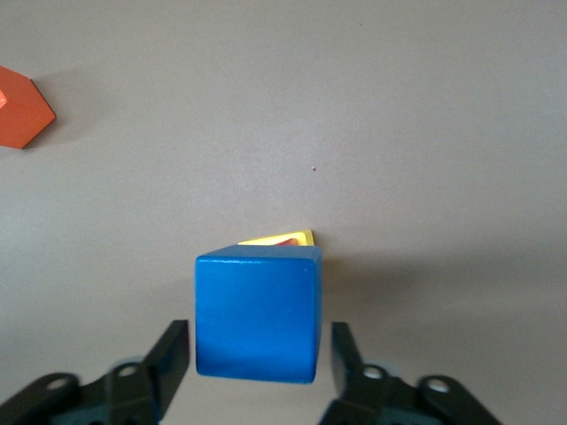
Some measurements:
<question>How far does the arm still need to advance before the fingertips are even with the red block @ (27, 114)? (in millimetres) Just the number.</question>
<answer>146</answer>
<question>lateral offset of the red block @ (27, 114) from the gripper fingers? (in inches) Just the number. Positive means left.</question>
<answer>8.3</answer>
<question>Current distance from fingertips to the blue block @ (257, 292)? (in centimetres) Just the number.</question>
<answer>4.5</answer>
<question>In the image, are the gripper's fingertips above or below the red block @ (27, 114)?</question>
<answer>below</answer>
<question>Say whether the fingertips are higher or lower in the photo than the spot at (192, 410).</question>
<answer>higher</answer>
